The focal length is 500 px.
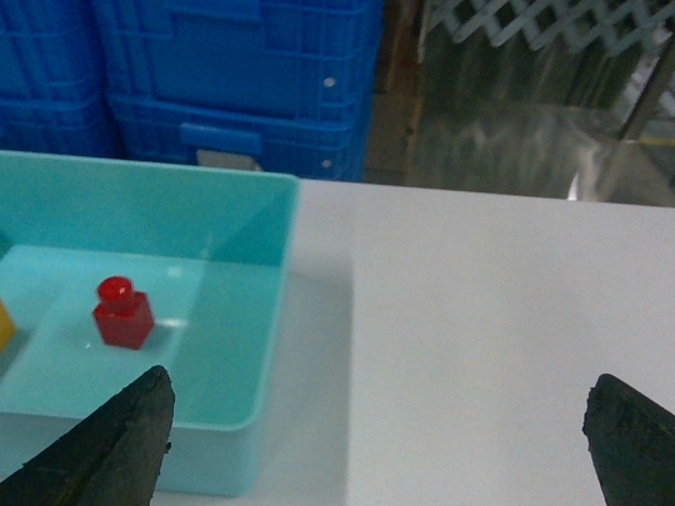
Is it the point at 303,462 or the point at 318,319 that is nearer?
the point at 303,462

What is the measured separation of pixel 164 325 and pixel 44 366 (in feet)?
0.300

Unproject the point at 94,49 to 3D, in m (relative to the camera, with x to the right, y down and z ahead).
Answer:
(-0.292, -0.244, 0.605)

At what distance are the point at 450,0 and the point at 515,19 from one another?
0.623 feet

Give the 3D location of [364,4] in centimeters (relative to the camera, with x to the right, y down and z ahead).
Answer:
(2.7, -26.2, 53.9)

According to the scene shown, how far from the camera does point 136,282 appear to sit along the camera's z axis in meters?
0.448

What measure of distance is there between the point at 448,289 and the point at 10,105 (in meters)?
0.553

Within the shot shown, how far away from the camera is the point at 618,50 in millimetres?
1451

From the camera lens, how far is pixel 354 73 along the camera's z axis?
23.67 inches

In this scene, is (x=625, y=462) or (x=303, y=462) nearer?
(x=625, y=462)

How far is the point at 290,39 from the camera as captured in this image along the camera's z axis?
0.556m

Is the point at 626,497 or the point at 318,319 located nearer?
the point at 626,497

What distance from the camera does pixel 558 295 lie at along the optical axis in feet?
1.625

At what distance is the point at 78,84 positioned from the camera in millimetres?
596

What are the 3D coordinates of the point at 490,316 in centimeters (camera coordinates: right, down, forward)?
(14.1, 6.0, 46.5)

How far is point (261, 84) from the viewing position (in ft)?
1.953

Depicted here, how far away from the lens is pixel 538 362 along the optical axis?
428mm

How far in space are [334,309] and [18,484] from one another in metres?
0.387

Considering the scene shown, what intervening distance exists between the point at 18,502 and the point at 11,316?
0.411m

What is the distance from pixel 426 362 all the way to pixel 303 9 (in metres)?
0.382

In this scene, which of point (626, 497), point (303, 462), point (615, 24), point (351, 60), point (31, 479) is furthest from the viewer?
point (615, 24)

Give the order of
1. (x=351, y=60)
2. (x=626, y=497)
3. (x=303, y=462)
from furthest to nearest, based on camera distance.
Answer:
1. (x=351, y=60)
2. (x=303, y=462)
3. (x=626, y=497)

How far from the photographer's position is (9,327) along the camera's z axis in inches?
15.24
